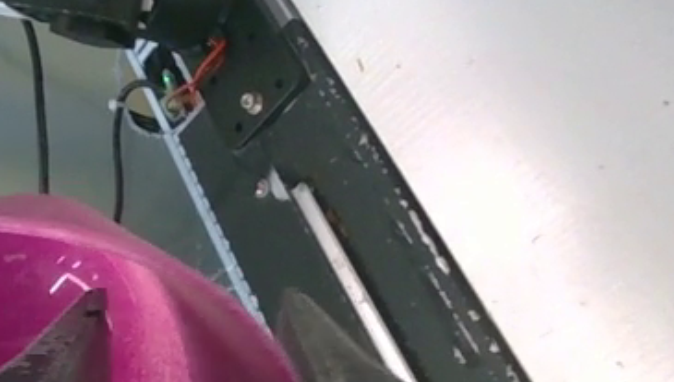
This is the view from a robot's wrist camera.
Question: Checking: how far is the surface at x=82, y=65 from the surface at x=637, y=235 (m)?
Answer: 0.433

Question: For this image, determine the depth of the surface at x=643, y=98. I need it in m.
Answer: 0.369

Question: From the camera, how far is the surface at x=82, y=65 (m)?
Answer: 0.618

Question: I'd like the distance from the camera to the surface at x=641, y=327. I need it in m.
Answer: 0.362

